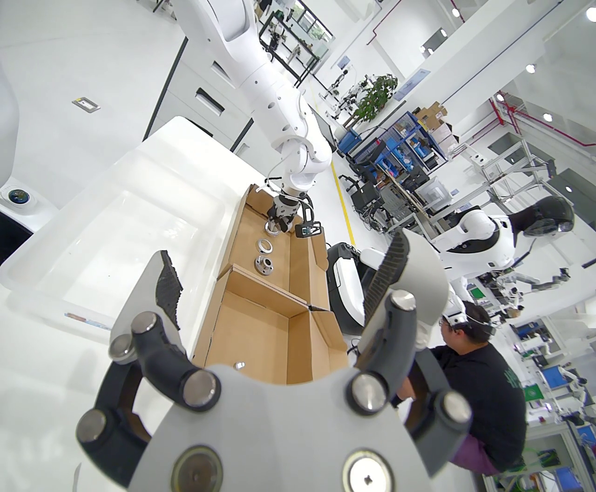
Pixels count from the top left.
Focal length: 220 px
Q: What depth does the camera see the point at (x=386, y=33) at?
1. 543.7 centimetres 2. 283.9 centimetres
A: 1
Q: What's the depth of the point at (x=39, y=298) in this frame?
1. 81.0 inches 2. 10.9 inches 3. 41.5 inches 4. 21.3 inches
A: 2
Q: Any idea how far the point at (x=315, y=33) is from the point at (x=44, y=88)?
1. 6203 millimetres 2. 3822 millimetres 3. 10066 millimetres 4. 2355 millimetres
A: 1
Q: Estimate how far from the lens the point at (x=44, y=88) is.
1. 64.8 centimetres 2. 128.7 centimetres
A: 2
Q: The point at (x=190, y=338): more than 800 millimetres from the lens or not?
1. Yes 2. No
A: 2
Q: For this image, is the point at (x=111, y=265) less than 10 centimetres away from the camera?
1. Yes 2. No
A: 2
